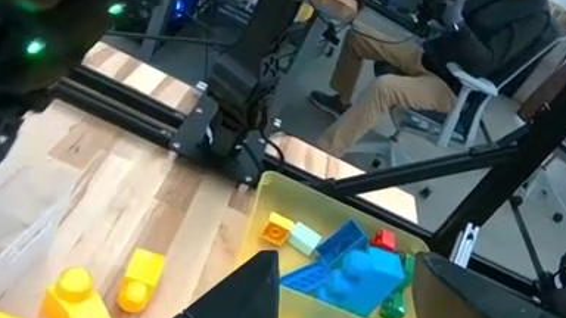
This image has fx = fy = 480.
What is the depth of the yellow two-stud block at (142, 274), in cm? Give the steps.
True size ≈ 6.1 cm
Edge pixels: (130, 312), (150, 252)
Apparent size = √((150 − 130)² + (312 − 252)²) = 63 px
Distance from the camera = focal length × true size / apparent size = 480 × 6.1 / 63 = 46.5 cm
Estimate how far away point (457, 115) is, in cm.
224.7
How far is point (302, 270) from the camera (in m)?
0.594
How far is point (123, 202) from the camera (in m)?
0.560
